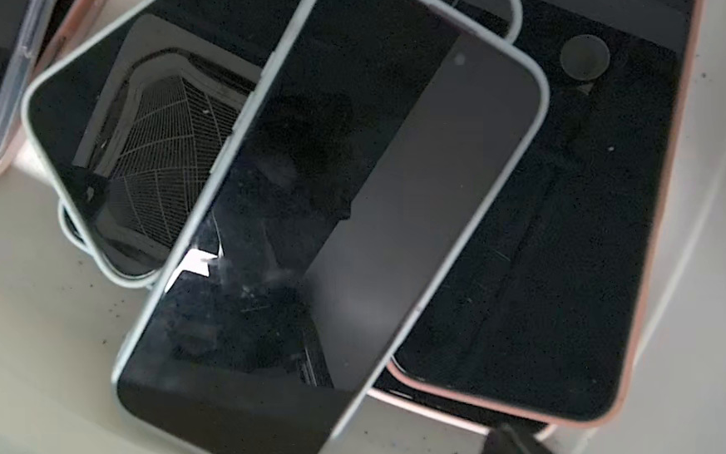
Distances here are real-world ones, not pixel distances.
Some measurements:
**How far does pixel column 658, row 321 sit from pixel column 395, row 452?**
A string stretched from pixel column 395, row 452 to pixel column 658, row 321 would measure 10.0 cm.

**How far does pixel column 481, row 401 sit from pixel column 44, row 249?**
A string stretched from pixel column 44, row 249 to pixel column 481, row 401 would measure 16.4 cm.

**How far does pixel column 41, row 328 sit from pixel column 615, row 334?**
A string stretched from pixel column 615, row 334 to pixel column 41, row 328 would measure 19.4 cm.

**What distance separates pixel column 395, row 452 from the camera?**
In camera coordinates, pixel column 395, row 452 has a depth of 23.6 cm.

**When you look at this picture and think about how far things are from the camera, which would you say is nearer, pixel column 658, row 321 or pixel column 44, row 249?**
Checking pixel column 658, row 321 against pixel column 44, row 249, the one with less depth is pixel column 44, row 249.

**At what distance from the camera does pixel column 439, row 251 appear?**
The depth of pixel column 439, row 251 is 18.4 cm.

**Depth to pixel column 41, row 328, please.**
From the lens, pixel column 41, row 328 is about 19.2 cm away.

**Depth of pixel column 615, row 334 from the viewer?**
The range from the camera to pixel column 615, row 334 is 21.2 cm.

